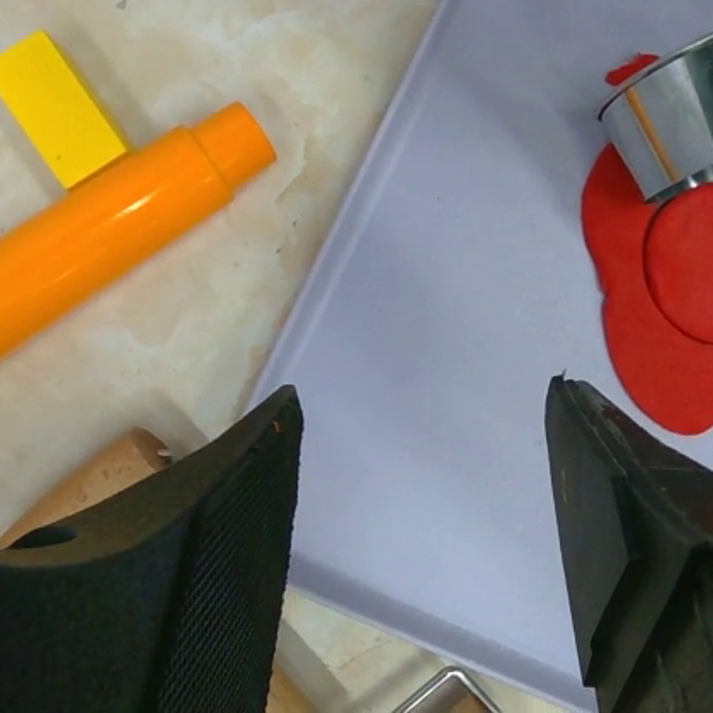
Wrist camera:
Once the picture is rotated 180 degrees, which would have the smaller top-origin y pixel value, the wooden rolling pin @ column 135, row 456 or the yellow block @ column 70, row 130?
the wooden rolling pin

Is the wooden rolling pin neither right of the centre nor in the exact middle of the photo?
yes

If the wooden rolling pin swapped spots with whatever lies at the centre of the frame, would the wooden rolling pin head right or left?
right

